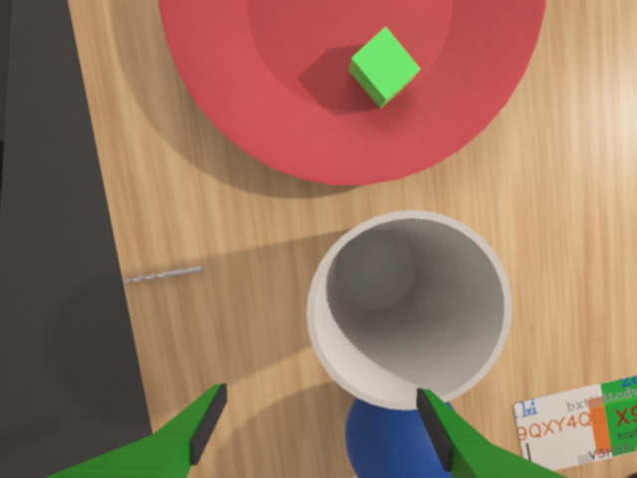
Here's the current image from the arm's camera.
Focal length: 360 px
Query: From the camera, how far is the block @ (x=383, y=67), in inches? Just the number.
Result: 7.7
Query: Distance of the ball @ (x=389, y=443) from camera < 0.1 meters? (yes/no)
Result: No
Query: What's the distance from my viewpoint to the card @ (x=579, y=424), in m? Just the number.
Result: 0.243
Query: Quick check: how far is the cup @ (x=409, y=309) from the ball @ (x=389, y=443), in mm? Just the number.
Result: 71
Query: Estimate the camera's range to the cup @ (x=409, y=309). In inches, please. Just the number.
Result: 8.5
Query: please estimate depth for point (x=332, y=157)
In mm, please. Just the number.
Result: 208
